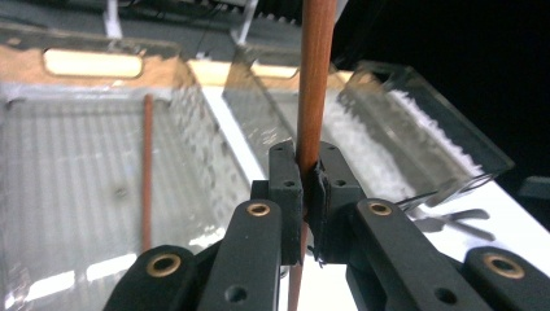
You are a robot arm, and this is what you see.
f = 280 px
Input: Determine whether the spot at [228, 206] is located at a distance greater than 390mm from the camera. Return JSON.
Output: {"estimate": false}
Input: Report the point-to-point distance between the spot at [308, 184] and the spot at [36, 20]. In mm, please. Return JSON.
Output: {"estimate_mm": 1741}
Input: Between the spot at [228, 206] and the spot at [352, 69], what's the distance? In mm, please. Return JSON.
Output: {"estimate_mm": 1500}
Input: Looking at this photo, what's the depth of the spot at [30, 52]? In mm, please. Return JSON.
Output: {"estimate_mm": 245}
Input: What's the range from the camera to the spot at [308, 184]? In mm, please. Return JSON.
Output: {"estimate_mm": 96}
